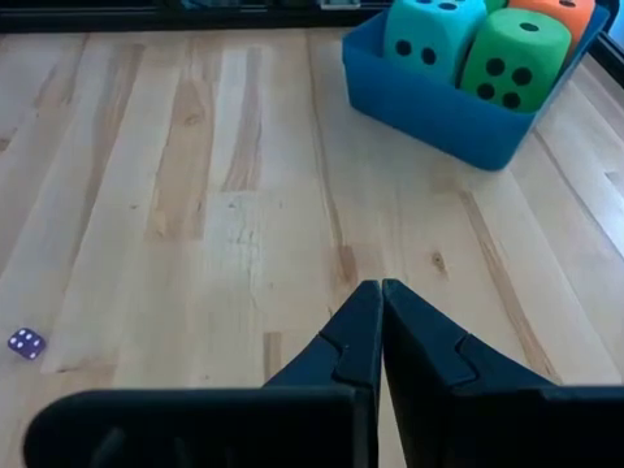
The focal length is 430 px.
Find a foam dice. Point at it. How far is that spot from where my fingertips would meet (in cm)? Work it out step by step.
Where the fingertips would meet: pixel (389, 305), depth ≈ 10.9 cm
Foam dice: pixel (523, 39), depth ≈ 36.3 cm
Forward = object depth − fingertip depth = 36.3 − 10.9 = 25.4 cm
Right of the fingertips ≈ 14.0 cm
Down from the fingertips ≈ -18.5 cm
Distance = √(forward² + right² + down²) = √(25.4² + 14.0² + (-18.5)²) = 34.4 cm
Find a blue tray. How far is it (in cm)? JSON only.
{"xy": [476, 130], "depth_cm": 34.9}
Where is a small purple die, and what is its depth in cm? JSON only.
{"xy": [26, 342], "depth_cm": 24.9}
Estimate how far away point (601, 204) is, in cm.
35.8
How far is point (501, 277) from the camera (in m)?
0.307
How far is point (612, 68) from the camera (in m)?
0.490
